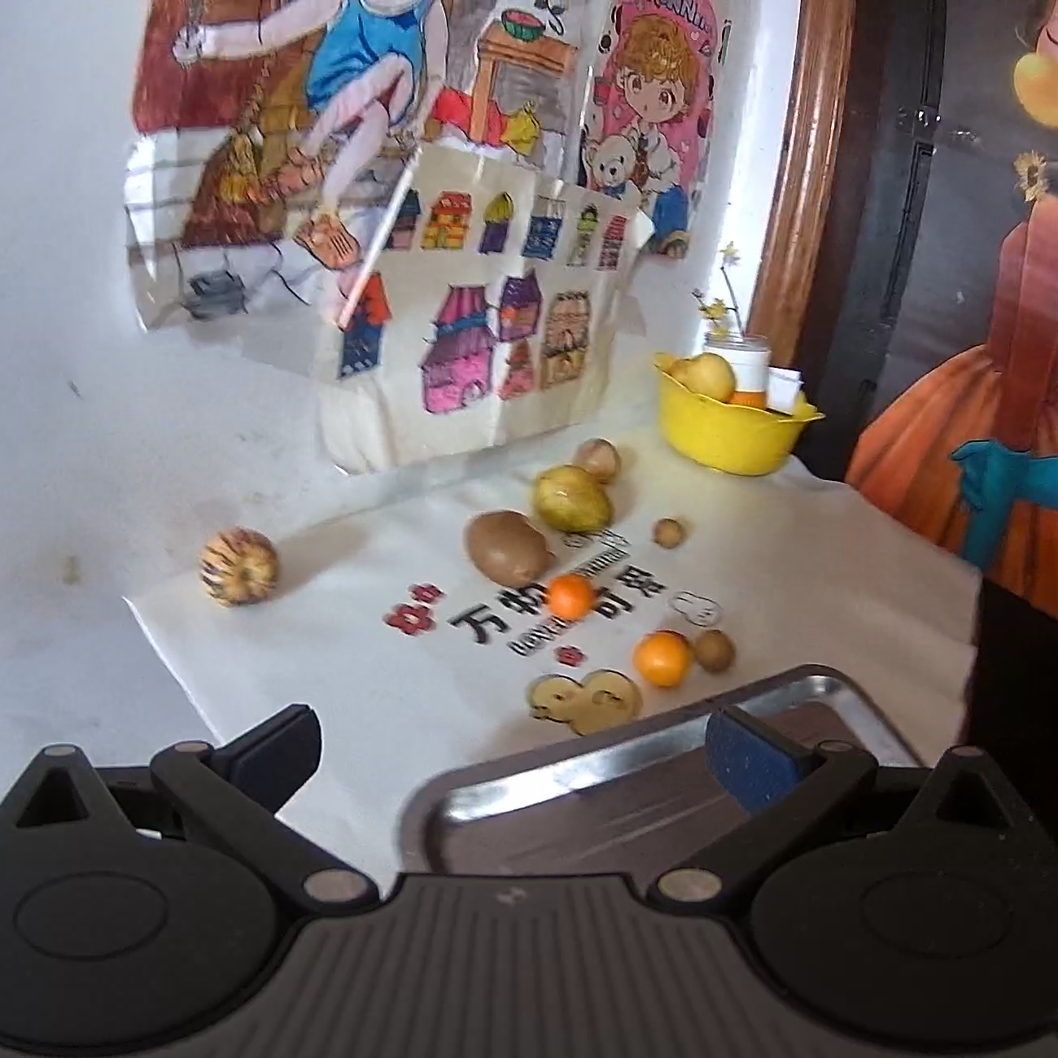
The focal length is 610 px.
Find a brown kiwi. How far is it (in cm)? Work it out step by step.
Position in the image: (508, 548)
Edges: (477, 516), (536, 580)
Apparent span = √((536 − 477)² + (580 − 516)²) = 87 px
True span ≈ 6.2 cm
Depth = focal length × true span ÷ apparent span = 610 × 6.2 ÷ 87 = 43.5 cm
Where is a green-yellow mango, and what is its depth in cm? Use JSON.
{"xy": [573, 499], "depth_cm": 49.5}
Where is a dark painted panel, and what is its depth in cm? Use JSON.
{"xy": [996, 326], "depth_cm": 64.7}
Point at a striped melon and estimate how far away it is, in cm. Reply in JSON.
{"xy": [239, 566], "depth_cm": 34.9}
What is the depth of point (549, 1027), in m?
0.04
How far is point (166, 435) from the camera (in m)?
0.34
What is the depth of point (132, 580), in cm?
36.2
